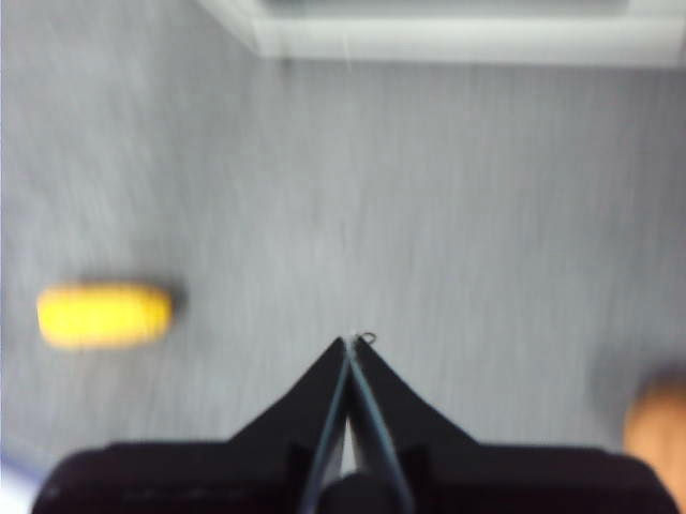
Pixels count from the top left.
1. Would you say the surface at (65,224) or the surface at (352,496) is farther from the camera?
The surface at (65,224).
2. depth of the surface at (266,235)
Roughly 39.7 cm.
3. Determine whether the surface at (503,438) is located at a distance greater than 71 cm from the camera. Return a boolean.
False
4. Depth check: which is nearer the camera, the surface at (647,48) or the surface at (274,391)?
The surface at (647,48).
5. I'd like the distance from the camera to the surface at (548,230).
Roughly 32.1 cm.
